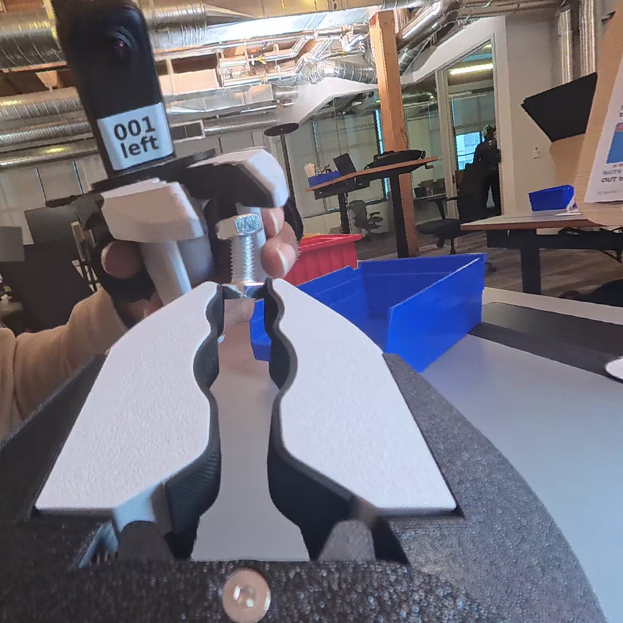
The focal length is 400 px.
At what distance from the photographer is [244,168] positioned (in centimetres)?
13.7

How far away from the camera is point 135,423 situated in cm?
7.3

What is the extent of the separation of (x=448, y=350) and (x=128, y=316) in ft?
1.462

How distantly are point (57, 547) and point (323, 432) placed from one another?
47mm

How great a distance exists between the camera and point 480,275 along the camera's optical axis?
61.9 cm

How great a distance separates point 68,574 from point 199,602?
0.019 m

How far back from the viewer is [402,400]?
0.286 ft

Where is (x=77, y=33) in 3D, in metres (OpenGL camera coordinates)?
(-0.115, 0.136, -0.181)

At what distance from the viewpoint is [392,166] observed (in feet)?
11.153

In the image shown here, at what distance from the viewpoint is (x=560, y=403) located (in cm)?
40.9

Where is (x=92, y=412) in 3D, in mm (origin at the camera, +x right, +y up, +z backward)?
(-44, -20, -74)

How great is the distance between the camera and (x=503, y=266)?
442.3 cm

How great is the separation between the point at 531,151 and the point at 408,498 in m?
6.029

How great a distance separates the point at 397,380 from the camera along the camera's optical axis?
9.2 cm

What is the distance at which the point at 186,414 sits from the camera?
0.076m

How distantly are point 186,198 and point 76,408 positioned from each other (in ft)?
0.249

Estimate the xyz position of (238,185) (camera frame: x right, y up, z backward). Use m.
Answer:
(-0.028, 0.046, -0.144)

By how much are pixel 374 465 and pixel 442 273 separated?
2.060 ft
